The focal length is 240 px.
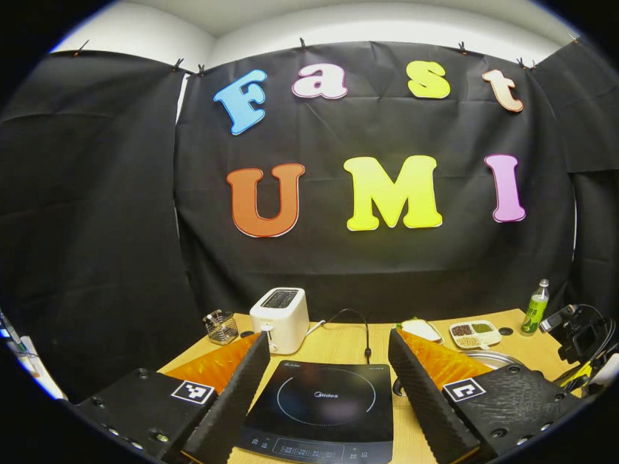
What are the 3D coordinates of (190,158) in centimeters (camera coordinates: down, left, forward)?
(-35.4, 52.0, 88.7)

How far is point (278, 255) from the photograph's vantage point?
2.800ft

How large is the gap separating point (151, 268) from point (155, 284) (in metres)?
0.073

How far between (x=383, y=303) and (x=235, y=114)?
104.1cm

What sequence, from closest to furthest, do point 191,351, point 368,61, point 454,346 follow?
1. point 454,346
2. point 191,351
3. point 368,61

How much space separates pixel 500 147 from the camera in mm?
646

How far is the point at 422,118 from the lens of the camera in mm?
721

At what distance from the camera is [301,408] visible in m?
0.320

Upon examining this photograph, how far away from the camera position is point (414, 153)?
748 mm

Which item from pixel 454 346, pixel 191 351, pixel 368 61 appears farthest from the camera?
pixel 368 61

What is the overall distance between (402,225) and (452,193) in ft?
0.762

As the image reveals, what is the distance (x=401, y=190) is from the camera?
0.764 meters

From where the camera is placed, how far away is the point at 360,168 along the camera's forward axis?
788 mm

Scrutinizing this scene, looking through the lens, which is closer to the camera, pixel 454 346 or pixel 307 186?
pixel 454 346

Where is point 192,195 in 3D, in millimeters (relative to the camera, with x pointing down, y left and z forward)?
(-169, 493, 894)

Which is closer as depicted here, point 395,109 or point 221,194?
point 395,109

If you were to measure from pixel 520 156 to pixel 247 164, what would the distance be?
1.102 meters

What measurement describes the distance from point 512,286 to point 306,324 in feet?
2.648

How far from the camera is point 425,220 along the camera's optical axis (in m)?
0.750

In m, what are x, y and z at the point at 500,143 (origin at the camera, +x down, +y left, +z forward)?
(-0.404, -0.746, 0.645)

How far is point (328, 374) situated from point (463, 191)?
781mm

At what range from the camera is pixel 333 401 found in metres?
0.334
